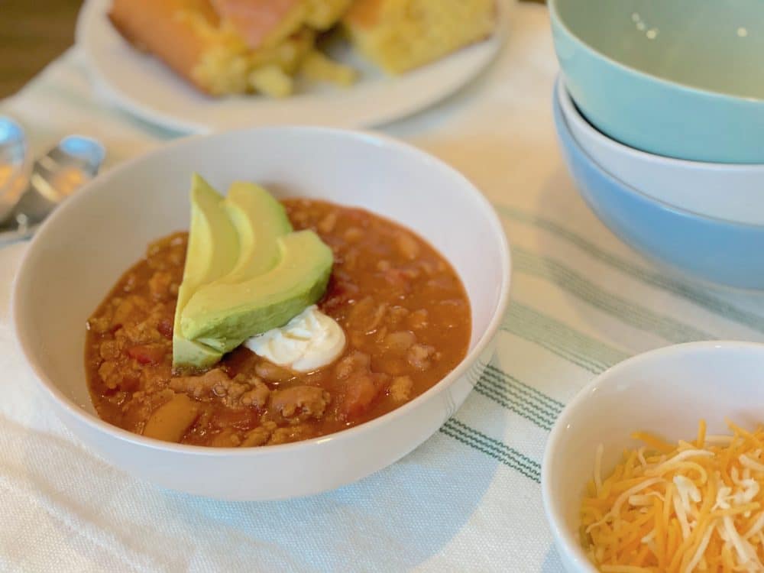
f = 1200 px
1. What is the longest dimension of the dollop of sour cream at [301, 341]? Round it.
3 cm.
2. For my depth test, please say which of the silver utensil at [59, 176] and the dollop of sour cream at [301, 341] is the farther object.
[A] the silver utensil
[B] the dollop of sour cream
[A]
